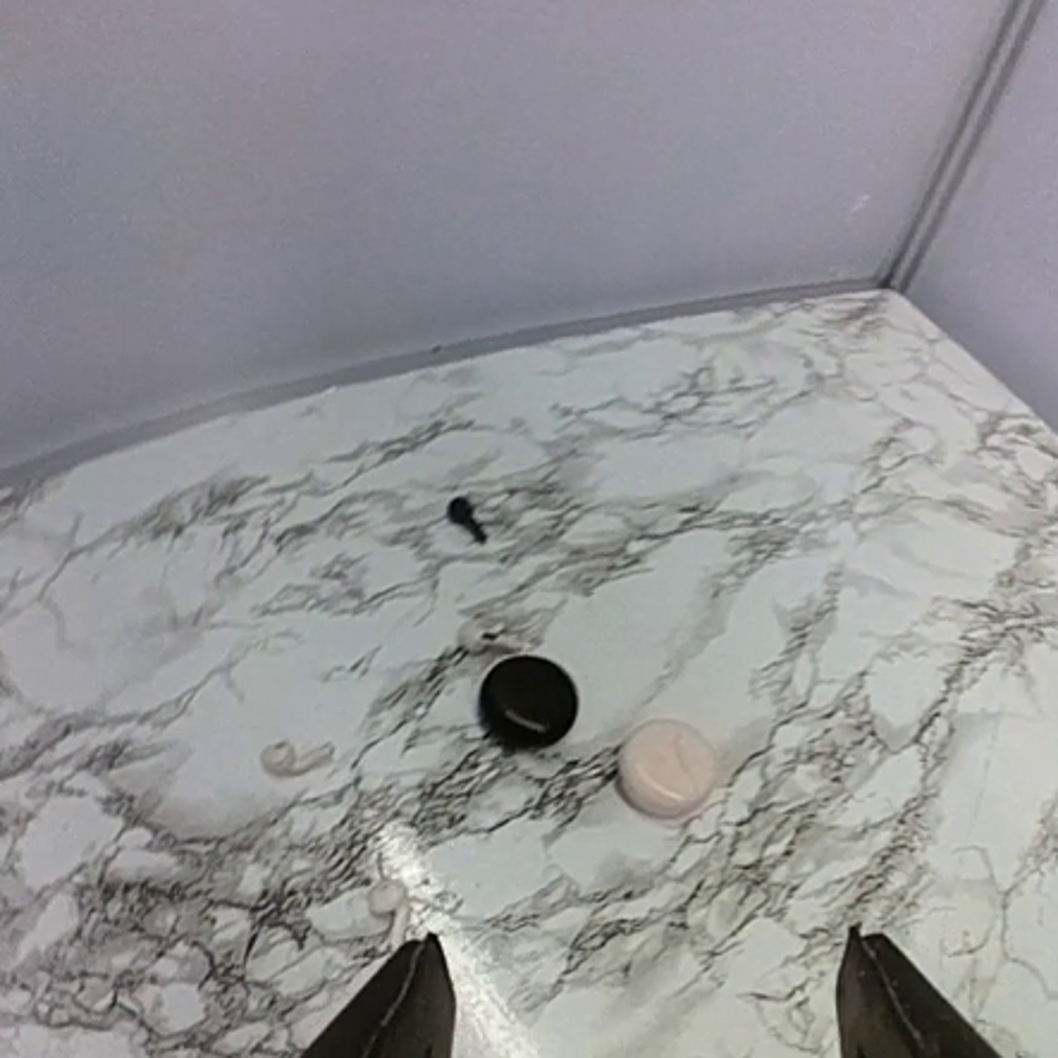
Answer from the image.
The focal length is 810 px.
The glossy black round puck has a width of 5 cm.
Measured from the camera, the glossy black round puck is 38 cm away.
